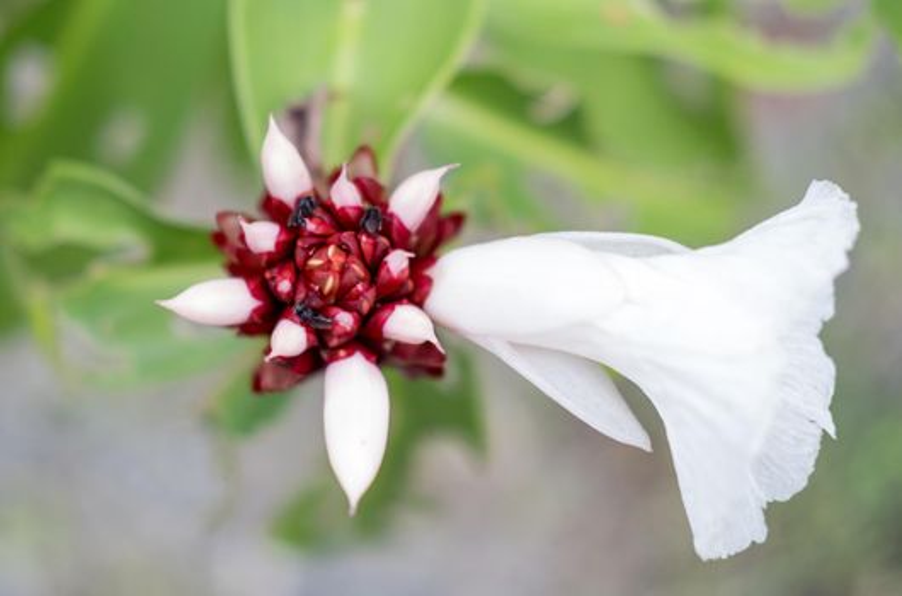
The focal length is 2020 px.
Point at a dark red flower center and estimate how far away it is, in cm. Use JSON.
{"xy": [337, 275], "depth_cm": 34.7}
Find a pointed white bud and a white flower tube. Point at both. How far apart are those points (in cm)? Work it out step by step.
Pointed white bud: pixel (354, 423), depth ~ 34.1 cm
White flower tube: pixel (674, 346), depth ~ 32.3 cm
Offset across the image ~ 5.4 cm
Depth offset = 34.1 - 32.3 = 1.8 cm
Total distance = sqrt(offset across the image**2 + depth offset**2) = sqrt(5.4**2 + 1.8**2) = 5.7 cm
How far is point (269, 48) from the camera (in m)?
0.424
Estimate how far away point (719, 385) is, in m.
0.320
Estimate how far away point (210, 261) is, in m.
0.448
